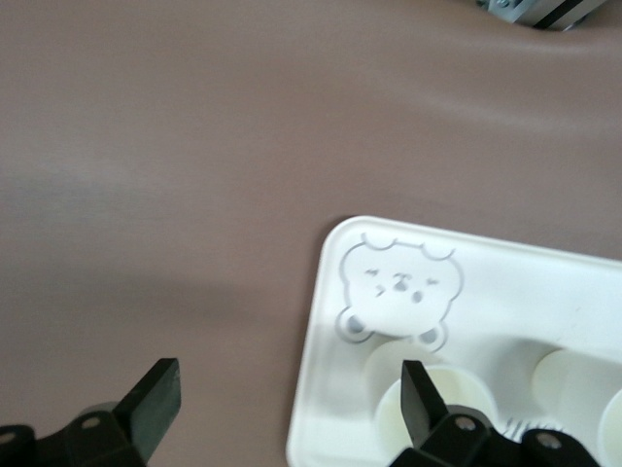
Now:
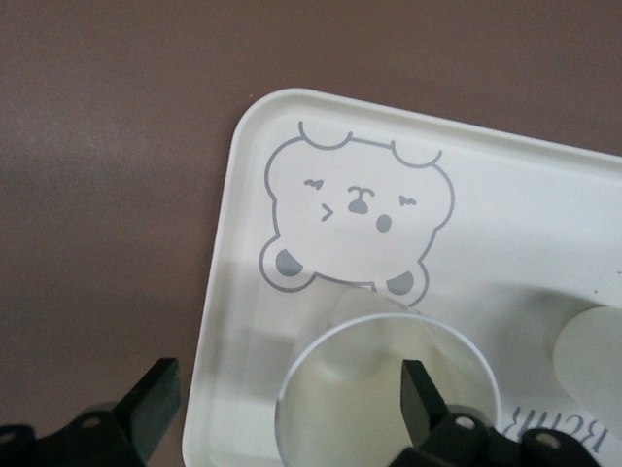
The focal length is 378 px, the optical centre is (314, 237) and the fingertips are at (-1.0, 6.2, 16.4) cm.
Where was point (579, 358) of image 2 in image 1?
[548, 385]
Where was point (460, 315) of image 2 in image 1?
[468, 357]
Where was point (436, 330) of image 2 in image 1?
[454, 369]
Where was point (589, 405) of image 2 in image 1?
[557, 417]
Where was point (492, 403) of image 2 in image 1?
[491, 415]
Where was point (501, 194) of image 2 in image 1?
[494, 276]
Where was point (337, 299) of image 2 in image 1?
[387, 348]
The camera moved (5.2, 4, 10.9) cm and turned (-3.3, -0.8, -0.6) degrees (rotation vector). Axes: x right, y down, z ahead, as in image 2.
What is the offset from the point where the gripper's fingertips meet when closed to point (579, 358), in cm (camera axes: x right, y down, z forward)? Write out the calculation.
In image 1: (548, 385)
Lens distortion: small
Without the rotation = (548, 385) rotated by (3.3, 0.8, 0.6) degrees = (549, 364)
Disparity in x = 549 - 579 = -30 px
Pixels from centre = 549 - 314 = 235 px
Depth = (focal length * move right - pixels from centre * move ahead) / disparity = (378 * 5.2 - 235 * 10.9) / (-30) = (1965.6 - 2561.5) / (-30) = -595.9 / (-30) = 19.9 cm
Right of the camera: about 14.1 cm
Down from the camera: about 6.5 cm
Offset = (right, down, depth) - fingertips = (14.1, 6.5, 19.9) - (-1.0, 6.2, 16.4) = (15.1, 0.3, 3.5) cm
Between the fingers? no
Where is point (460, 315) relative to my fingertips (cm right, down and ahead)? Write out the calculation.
In image 1: (468, 357)
Lens distortion: small
Without the rotation = (468, 357) rotated by (3.3, 0.8, 0.6) degrees = (470, 336)
Disparity in y = 336 - 315 = 21 px
Pixels from centre = 336 - 237 = 99 px
Depth = (focal length * move down - pixels from centre * move ahead) / disparity = (378 * 4 - 99 * 10.9) / 21 = (1512 - 1079.1) / 21 = 432.9 / 21 = 20.6 cm
Right of the camera = (x - centre x) * depth / focal length = (460 - 314) * 20.6 / 378 = 8.0 cm
Down from the camera = (y - centre y) * depth / focal length = (315 - 237) * 20.6 / 378 = 4.3 cm
Offset = (right, down, depth) - fingertips = (8.0, 4.3, 20.6) - (-1.0, 6.2, 16.4) = (9.0, -1.9, 4.2) cm
Between the fingers? no
